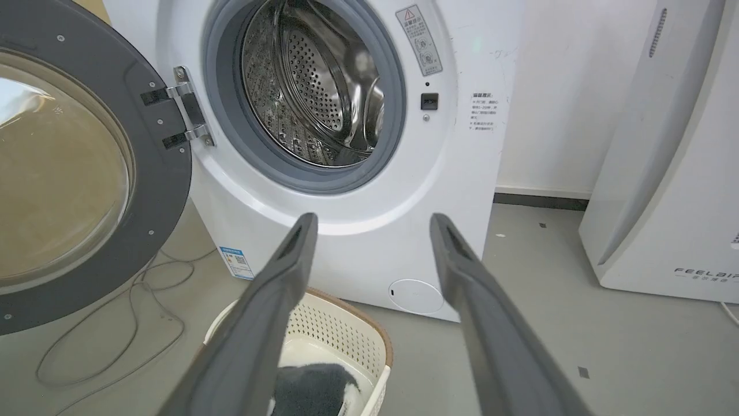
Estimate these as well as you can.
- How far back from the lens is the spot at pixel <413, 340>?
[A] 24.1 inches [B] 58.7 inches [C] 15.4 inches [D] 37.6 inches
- [A] 24.1 inches
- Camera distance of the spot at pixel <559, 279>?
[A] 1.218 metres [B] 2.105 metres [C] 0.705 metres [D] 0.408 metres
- [C] 0.705 metres
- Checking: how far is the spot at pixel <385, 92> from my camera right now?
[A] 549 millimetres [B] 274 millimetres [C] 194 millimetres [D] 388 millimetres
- [D] 388 millimetres
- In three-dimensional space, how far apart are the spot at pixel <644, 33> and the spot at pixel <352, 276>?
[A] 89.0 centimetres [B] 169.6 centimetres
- [A] 89.0 centimetres
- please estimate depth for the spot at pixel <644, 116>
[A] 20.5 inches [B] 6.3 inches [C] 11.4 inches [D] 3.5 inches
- [A] 20.5 inches
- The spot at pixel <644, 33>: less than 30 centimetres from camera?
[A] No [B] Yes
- [A] No
